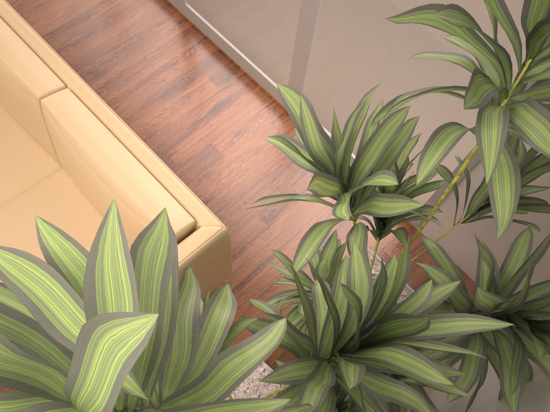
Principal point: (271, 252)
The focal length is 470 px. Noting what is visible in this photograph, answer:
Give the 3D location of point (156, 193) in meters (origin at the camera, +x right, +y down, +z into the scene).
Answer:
(-0.43, -0.22, 1.77)

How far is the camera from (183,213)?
176cm

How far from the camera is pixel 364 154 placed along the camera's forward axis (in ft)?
4.24

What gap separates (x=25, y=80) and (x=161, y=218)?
5.25 ft

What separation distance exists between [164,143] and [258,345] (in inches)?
86.7

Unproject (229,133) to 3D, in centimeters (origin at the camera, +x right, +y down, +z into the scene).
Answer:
(-25, -71, 284)

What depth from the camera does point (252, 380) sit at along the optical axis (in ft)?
6.90

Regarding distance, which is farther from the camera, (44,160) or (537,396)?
(44,160)

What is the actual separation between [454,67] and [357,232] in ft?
2.81

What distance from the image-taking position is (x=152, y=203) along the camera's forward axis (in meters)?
1.75

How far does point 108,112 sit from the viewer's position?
1.91 metres

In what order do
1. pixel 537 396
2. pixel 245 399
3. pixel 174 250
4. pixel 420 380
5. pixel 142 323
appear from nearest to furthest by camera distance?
pixel 142 323 → pixel 245 399 → pixel 174 250 → pixel 420 380 → pixel 537 396

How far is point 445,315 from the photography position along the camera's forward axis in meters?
1.08

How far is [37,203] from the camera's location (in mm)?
2171

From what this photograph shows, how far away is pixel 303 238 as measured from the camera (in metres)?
1.34

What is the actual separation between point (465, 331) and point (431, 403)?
2.21 ft

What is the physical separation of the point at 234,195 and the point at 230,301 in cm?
176

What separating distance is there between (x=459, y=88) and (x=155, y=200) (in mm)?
1107

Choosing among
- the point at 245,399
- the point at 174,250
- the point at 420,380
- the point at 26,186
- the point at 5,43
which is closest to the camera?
the point at 245,399

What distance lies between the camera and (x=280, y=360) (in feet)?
7.91

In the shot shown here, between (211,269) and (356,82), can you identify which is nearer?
(211,269)

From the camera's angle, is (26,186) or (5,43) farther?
(26,186)

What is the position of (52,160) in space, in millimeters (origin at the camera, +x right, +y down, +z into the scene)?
(-1045, -440, 2267)
